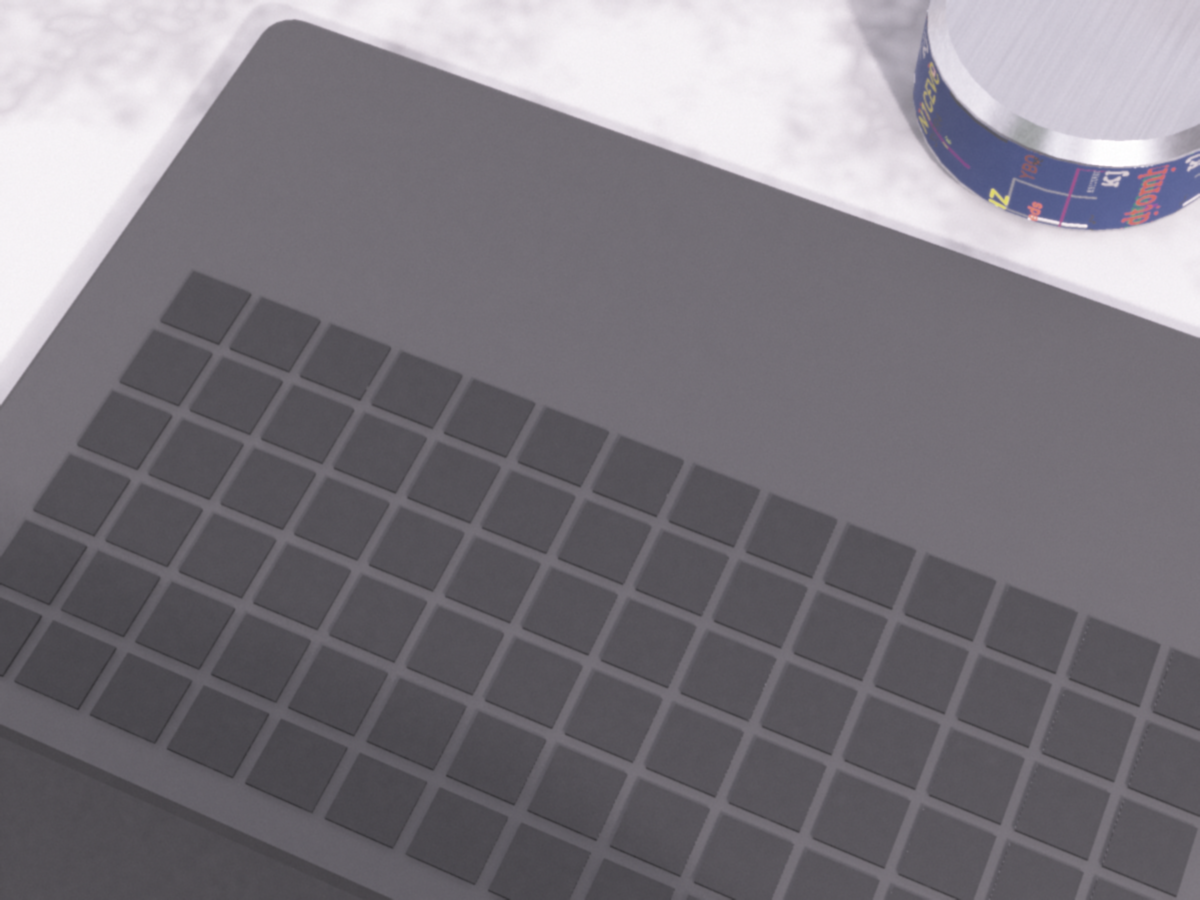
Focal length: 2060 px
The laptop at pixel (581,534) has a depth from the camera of 46.5 cm.
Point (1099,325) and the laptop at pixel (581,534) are 13.8 cm apart.
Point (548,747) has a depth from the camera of 44.0 cm.
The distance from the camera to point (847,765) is 43.9 cm.
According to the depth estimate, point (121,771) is 43.6 cm from the camera.
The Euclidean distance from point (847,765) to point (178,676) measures 14.6 cm.
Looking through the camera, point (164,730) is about 44.1 cm away.
